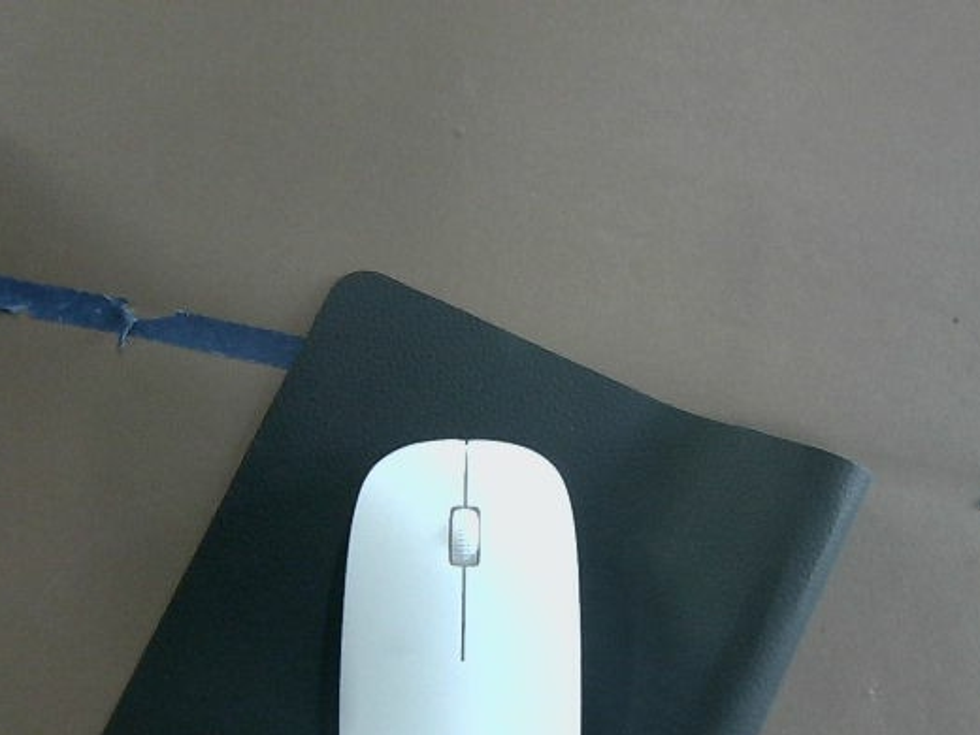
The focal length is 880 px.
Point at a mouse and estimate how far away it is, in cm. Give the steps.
Position in the image: (462, 620)
Opposite edges: (342, 665), (579, 665)
Apparent size = 579 − 342 = 237 px
True size ≈ 5.8 cm
Depth = focal length × true size ÷ apparent size = 880 × 5.8 ÷ 237 = 21.5 cm
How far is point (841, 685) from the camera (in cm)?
25.0
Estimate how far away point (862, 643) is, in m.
0.252
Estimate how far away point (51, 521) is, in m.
0.225
